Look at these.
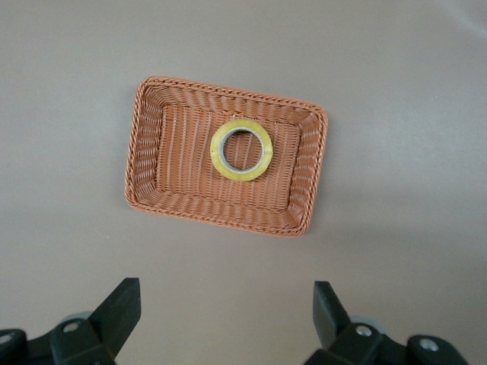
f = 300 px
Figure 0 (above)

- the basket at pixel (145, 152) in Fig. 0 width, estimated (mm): 242
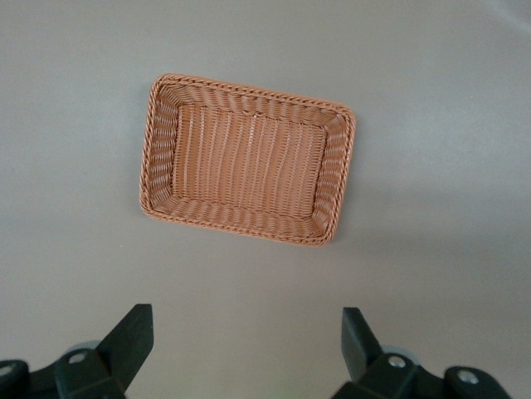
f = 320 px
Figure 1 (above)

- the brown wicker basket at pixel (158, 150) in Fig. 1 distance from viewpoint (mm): 562
